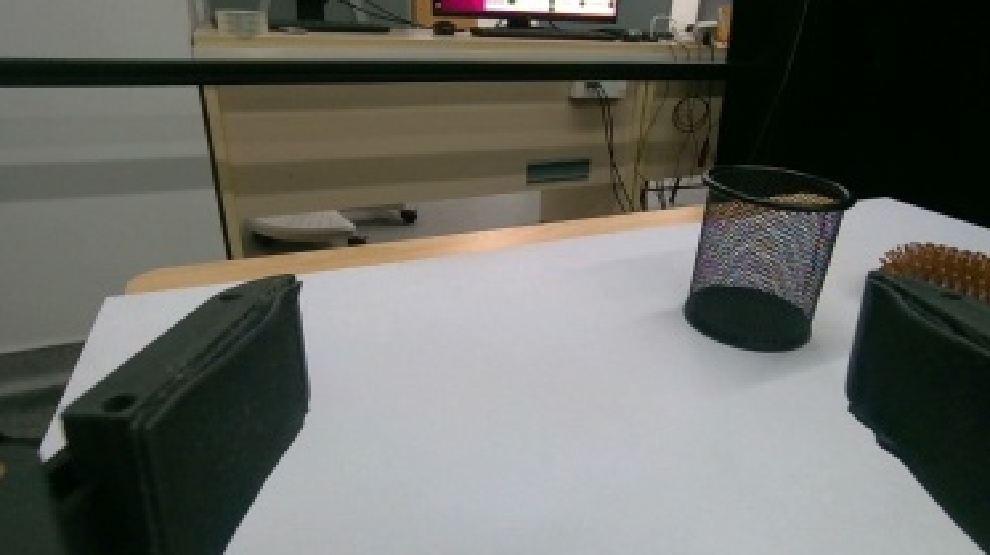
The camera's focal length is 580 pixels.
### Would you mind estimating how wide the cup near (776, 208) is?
roughly 75 millimetres

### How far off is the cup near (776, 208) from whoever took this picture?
Approximately 323 millimetres.

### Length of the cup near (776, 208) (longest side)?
around 124 millimetres

